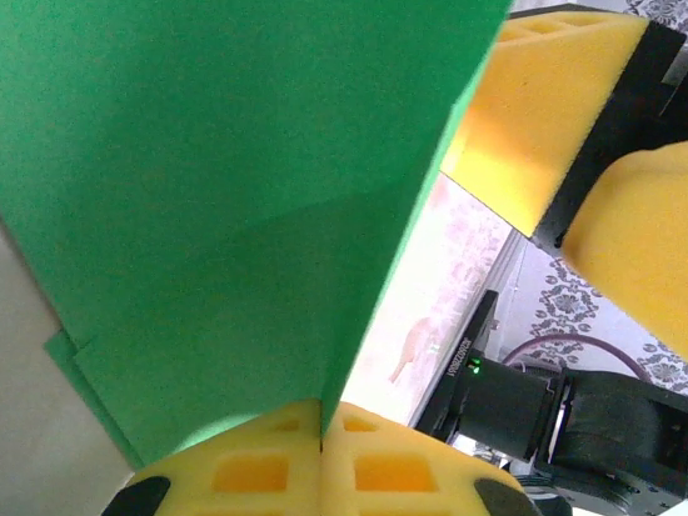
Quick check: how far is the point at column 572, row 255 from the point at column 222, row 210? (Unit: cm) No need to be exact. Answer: Around 5 cm, point to point.
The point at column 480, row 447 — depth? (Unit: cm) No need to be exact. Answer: Roughly 38 cm.
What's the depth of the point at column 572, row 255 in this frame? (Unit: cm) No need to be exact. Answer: Around 7 cm.
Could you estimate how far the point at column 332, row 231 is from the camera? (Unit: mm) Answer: The depth is 79 mm.
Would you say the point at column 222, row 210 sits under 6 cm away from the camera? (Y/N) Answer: N.
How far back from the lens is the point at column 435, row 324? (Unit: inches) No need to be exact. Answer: 11 in from the camera.
